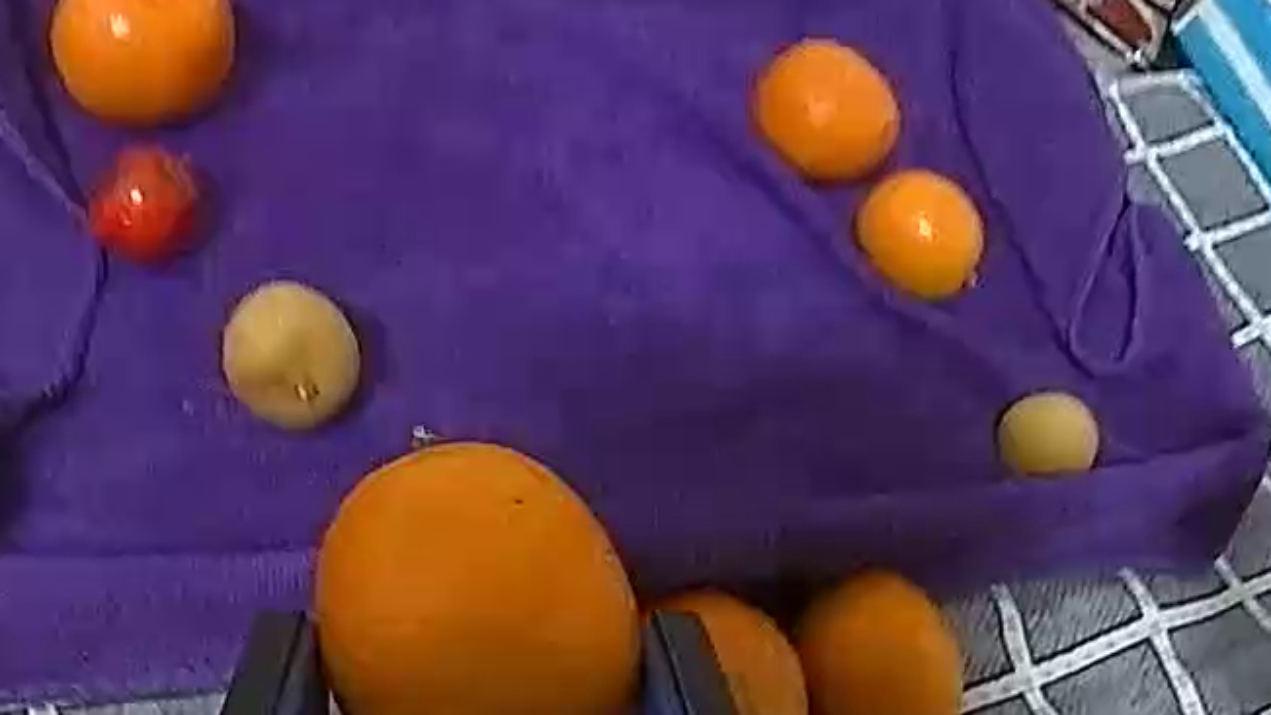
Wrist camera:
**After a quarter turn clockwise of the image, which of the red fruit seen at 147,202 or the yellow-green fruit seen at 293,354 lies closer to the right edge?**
The red fruit.

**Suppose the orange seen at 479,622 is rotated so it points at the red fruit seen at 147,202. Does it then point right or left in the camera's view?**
Left.

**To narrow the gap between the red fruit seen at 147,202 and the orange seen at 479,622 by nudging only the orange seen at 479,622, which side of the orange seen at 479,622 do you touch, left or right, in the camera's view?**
Right.

